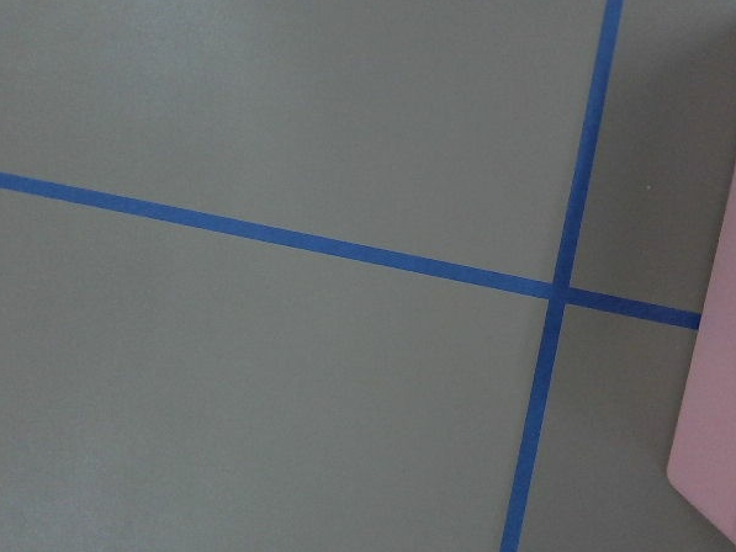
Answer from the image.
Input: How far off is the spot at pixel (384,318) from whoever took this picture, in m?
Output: 0.345 m
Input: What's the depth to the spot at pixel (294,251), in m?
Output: 0.351 m
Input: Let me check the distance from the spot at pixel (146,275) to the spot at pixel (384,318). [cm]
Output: 15.0 cm
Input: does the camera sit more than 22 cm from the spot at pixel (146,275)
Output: yes
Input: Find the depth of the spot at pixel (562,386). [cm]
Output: 33.5 cm
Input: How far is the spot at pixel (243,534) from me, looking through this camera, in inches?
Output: 13.5 in
